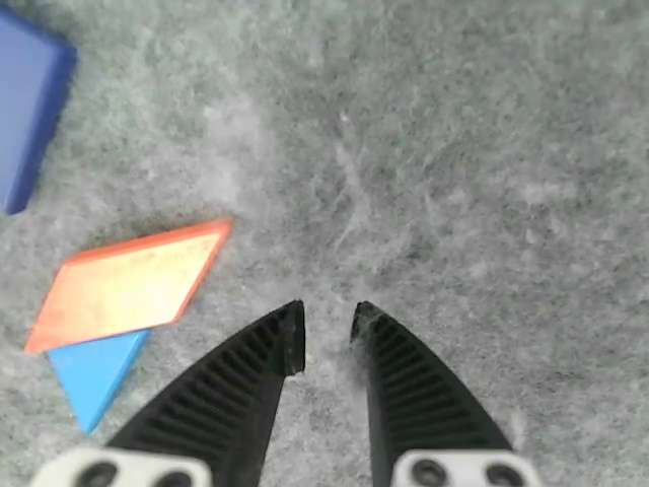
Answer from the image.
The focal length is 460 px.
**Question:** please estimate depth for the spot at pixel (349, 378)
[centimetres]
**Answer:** 15 cm

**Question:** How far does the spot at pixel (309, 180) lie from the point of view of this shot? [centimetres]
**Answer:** 13 cm

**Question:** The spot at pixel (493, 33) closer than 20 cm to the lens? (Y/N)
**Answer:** Y

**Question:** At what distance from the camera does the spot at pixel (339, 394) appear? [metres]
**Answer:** 0.15 m

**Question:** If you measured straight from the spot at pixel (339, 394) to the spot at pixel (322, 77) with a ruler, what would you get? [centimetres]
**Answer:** 10 cm

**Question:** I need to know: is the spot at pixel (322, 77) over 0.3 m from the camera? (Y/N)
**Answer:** N

